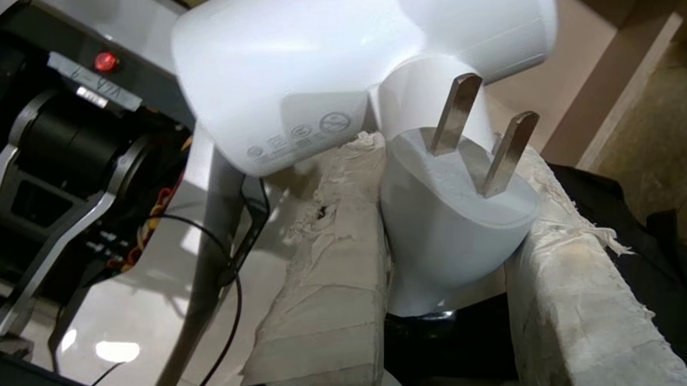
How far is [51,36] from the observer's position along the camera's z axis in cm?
69.0

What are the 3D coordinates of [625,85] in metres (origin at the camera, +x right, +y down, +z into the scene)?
(0.401, -0.154, 0.672)

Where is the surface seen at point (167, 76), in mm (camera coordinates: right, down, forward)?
(-238, -160, 711)

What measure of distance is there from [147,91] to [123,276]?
257mm

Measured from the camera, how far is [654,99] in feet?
2.455

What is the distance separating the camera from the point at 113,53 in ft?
2.297

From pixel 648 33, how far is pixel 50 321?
40.80 inches

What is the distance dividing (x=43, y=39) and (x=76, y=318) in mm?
376

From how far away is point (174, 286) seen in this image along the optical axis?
29.07 inches

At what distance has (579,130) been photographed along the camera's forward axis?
71.1 centimetres

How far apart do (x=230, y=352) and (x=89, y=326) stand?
0.317 meters

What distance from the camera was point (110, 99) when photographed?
2.334ft

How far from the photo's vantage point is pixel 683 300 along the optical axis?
351 mm

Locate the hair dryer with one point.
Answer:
(364,39)

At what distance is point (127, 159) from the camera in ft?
2.496
